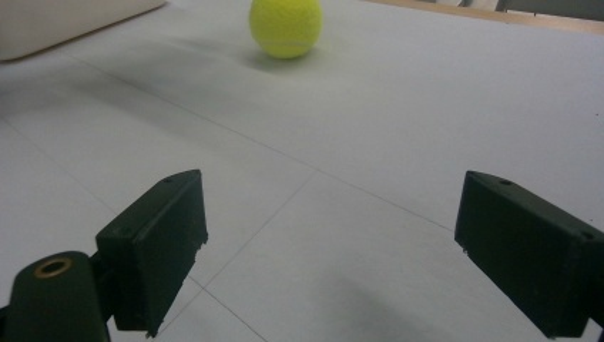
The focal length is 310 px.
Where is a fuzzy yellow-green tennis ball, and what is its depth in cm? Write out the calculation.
Location: (285, 20)
Endpoints: (251, 29), (319, 29)
Apparent span = 319 - 251 = 68 px
Real span ~ 6.1 cm
Depth = focal length * real span / apparent span = 310 * 6.1 / 68 = 27.8 cm
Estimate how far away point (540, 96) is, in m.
0.236
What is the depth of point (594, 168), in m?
0.181
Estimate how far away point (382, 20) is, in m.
0.358
